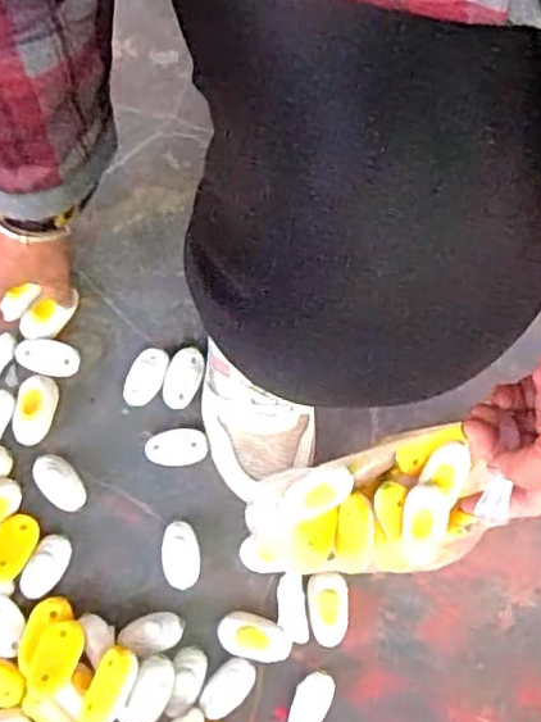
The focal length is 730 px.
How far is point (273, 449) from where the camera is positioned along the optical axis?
0.600 metres

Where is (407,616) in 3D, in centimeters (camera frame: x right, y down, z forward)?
(11.7, 21.7, 60.7)

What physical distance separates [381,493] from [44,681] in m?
0.293

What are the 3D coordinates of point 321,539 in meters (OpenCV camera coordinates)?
(0.041, 0.141, 0.570)

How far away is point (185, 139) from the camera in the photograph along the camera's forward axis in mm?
706

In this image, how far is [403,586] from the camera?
613 millimetres

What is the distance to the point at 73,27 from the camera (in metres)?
0.373

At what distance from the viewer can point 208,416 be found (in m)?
0.630

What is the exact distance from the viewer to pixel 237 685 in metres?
0.591

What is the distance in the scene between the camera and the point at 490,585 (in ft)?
1.992

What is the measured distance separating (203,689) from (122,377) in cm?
27.3

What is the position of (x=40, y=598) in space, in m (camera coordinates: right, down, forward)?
(-0.189, 0.197, 0.609)

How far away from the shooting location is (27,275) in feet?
1.884

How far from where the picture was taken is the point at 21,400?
0.639 m

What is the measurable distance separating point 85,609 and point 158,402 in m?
0.183
